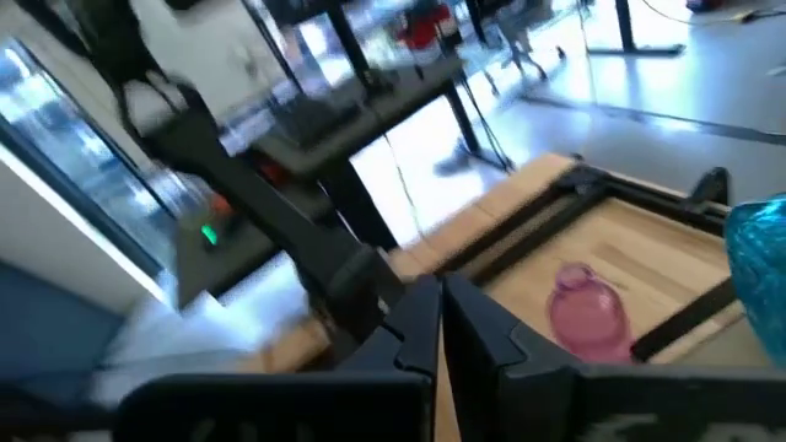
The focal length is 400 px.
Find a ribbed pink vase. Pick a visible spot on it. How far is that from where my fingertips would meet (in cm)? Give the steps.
Where the fingertips would meet: pixel (438, 288), depth ~ 10.9 cm
Ribbed pink vase: pixel (587, 317), depth ~ 31.1 cm
Forward = object depth - fingertip depth = 31.1 - 10.9 = 20.2 cm
Right of the fingertips ~ 13.7 cm
Down from the fingertips ~ 5.8 cm
Straight-line distance = sqrt(forward**2 + right**2 + down**2) = sqrt(20.2**2 + 13.7**2 + 5.8**2) = 25.1 cm
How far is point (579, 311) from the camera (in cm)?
31.3
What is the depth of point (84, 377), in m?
2.529
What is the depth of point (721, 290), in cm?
19.3
